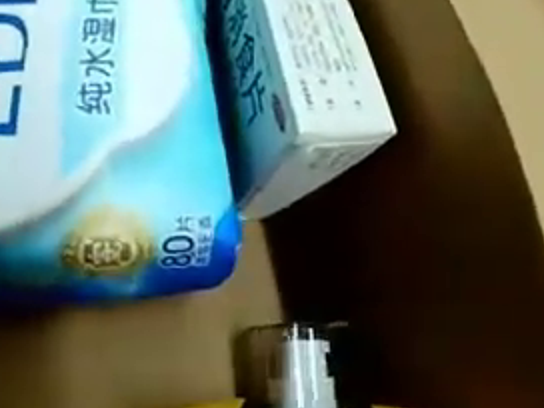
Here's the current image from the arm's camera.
Input: Estimate how far from the lens the small white carton at pixel <299, 39> is.
Output: 9.8 centimeters
Input: In this picture, how far from the camera is the cardboard shoe box at pixel <499, 191>?
Output: 8.3 centimeters
Input: Which sits in front relative to the camera, pixel <183, 377> or pixel <517, 117>?
Output: pixel <517, 117>
